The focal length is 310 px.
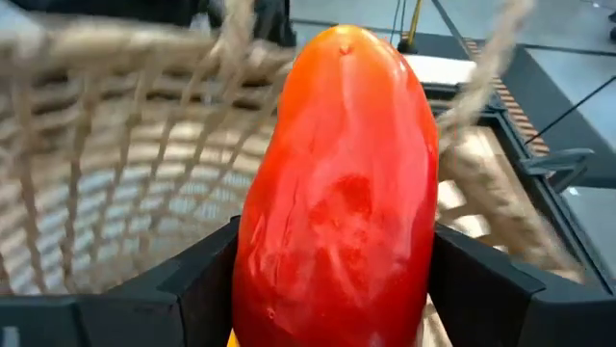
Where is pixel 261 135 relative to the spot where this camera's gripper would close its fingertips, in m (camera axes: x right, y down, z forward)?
(-0.045, -0.048, 0.125)

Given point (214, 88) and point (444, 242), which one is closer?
point (444, 242)

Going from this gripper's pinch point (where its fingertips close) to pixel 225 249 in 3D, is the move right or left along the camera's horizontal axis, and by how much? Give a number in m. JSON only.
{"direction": "left", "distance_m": 0.031}

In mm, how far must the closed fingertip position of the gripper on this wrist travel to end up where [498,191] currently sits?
85

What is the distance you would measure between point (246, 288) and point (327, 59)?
62 millimetres

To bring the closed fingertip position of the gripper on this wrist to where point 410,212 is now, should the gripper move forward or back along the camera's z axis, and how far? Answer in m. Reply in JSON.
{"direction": "back", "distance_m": 0.031}

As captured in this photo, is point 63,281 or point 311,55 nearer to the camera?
point 311,55

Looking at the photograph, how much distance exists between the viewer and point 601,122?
1950mm

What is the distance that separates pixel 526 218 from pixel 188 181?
23.7 cm

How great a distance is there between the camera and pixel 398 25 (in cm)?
249.5

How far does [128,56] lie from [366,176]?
0.115 m

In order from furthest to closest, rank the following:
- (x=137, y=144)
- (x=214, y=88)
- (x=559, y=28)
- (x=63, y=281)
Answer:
(x=559, y=28) > (x=63, y=281) > (x=137, y=144) > (x=214, y=88)

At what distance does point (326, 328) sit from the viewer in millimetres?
71

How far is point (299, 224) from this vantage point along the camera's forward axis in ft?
0.242

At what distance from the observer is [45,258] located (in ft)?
0.777

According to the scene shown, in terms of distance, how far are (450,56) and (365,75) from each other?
8.458 ft

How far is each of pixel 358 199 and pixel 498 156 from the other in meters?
0.438

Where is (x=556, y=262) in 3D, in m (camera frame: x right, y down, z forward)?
(0.102, 0.036, 0.125)

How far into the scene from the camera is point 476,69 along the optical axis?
138 mm

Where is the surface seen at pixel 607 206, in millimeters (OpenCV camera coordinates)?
(1471, 156, 1505)

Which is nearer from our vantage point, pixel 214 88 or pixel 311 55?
pixel 311 55

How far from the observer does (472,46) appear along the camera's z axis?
7.906 ft

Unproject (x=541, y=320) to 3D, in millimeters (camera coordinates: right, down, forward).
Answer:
(43, 27, 56)

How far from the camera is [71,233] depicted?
0.798 ft

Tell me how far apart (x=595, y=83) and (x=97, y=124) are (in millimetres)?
3118

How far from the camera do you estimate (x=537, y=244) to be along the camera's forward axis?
0.429 ft

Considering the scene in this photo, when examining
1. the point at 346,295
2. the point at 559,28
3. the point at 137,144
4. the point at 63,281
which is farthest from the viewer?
the point at 559,28
